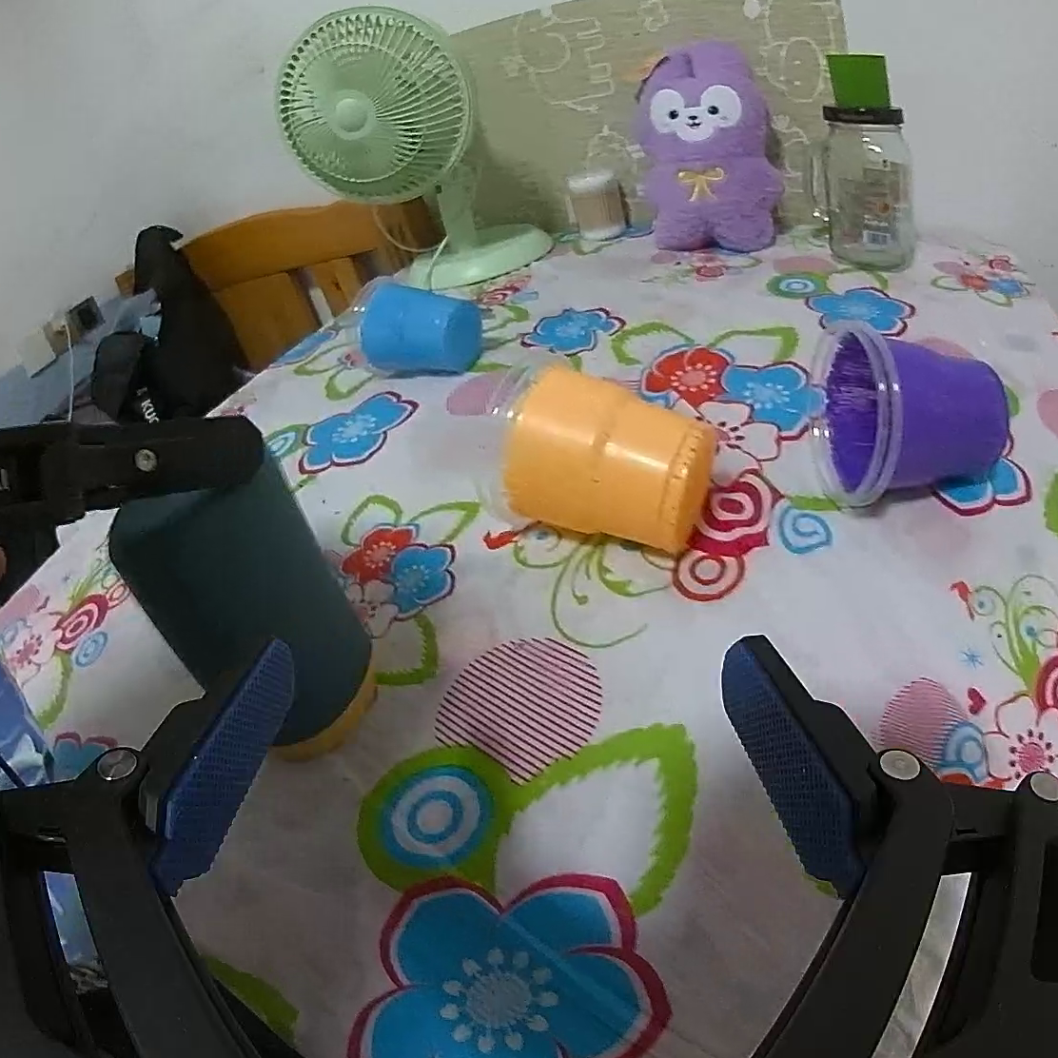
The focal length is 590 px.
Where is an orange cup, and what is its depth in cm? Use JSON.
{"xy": [602, 460], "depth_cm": 21.2}
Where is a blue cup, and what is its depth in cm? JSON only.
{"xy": [417, 326], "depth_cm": 39.7}
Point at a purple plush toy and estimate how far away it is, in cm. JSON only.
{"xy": [707, 150], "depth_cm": 45.4}
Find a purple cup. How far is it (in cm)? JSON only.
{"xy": [916, 421], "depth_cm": 17.7}
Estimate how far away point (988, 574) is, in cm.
17.0
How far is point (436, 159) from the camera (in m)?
0.504
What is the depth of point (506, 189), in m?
0.682
